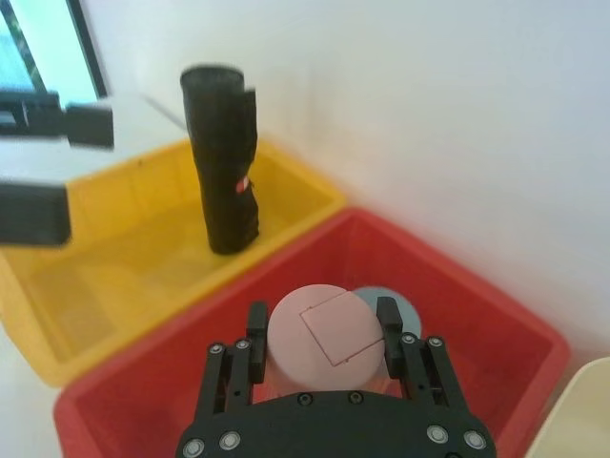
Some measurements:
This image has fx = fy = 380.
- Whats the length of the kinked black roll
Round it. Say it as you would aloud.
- six inches
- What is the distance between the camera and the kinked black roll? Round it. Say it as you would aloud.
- nine inches
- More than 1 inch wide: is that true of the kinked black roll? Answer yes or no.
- yes
